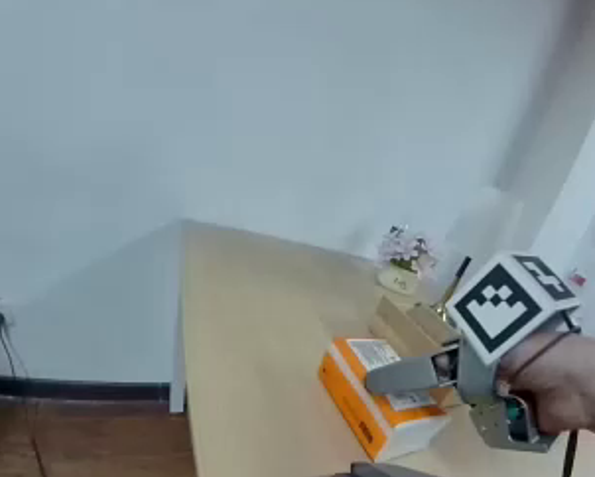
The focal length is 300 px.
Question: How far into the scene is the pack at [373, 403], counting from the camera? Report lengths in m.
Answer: 0.285 meters

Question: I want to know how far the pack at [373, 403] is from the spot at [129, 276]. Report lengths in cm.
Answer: 86.0 centimeters

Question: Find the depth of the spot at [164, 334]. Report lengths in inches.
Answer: 38.5 inches

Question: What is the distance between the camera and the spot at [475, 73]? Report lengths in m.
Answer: 1.047 meters

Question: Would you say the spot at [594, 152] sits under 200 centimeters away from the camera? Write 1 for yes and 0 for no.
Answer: 1

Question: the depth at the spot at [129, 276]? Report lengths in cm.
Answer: 88.9 centimeters

